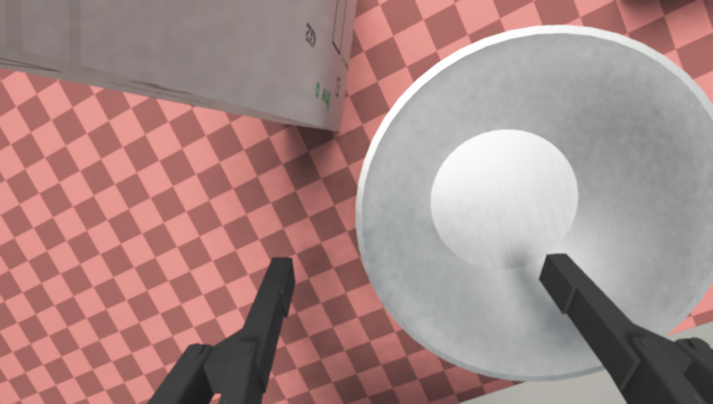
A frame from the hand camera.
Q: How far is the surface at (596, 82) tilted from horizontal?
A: 53°
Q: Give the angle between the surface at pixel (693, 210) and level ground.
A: 63°
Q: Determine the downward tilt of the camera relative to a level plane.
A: 79°
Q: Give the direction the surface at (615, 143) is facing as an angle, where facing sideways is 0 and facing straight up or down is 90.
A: 44°
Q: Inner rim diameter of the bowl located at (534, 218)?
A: 151mm
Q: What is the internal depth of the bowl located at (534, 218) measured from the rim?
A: 45mm
